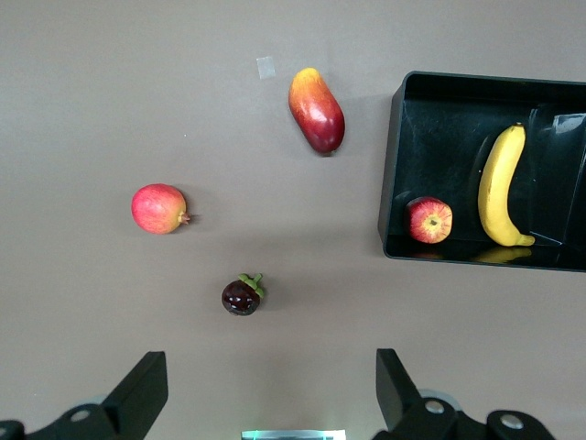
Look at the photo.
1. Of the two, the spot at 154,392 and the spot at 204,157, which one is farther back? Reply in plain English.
I'd go with the spot at 204,157.
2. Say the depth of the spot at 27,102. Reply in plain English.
The depth is 55.2 centimeters.
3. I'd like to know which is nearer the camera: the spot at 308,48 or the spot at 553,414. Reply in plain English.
The spot at 308,48, I think.
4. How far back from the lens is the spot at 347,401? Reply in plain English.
65.1 centimeters or so.
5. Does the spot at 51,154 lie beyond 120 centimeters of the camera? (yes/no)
No.
